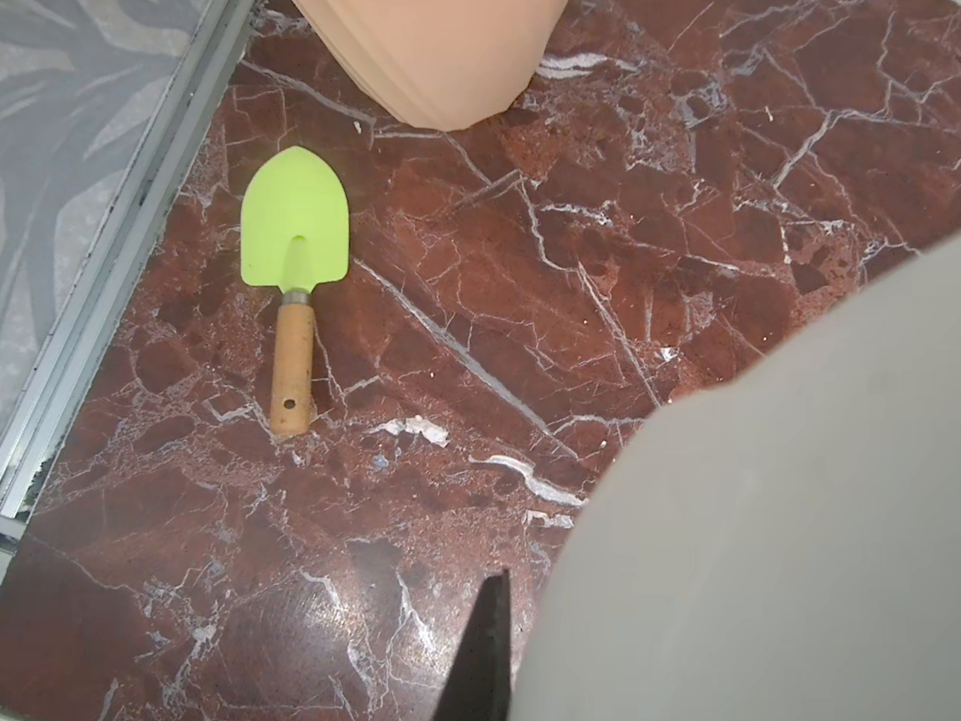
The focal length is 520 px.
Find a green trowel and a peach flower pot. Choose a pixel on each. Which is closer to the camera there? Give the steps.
Green trowel: at (297, 199), depth ≈ 37.5 cm
Peach flower pot: at (437, 43), depth ≈ 26.1 cm
Compare the depths: 26.1 < 37.5
Answer: peach flower pot
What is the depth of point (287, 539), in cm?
35.4
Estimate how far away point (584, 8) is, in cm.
42.1
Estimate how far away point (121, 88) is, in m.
0.39
